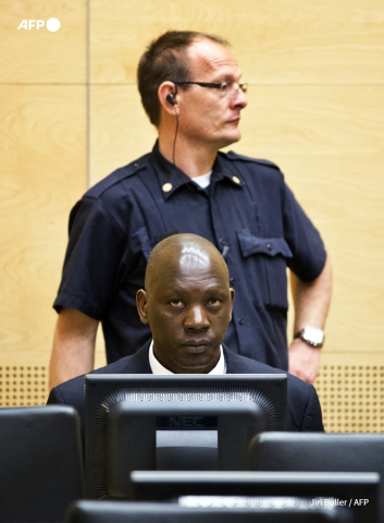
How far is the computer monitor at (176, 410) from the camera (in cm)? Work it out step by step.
Endpoints: (85, 426), (286, 426)
Real size ≈ 33.5 cm
Size in the image = 286 − 85 = 201 px
Focal length ≈ 2810 px
Distance = focal length × real size / size in the image = 2810 × 33.5 / 201 = 468.3 cm
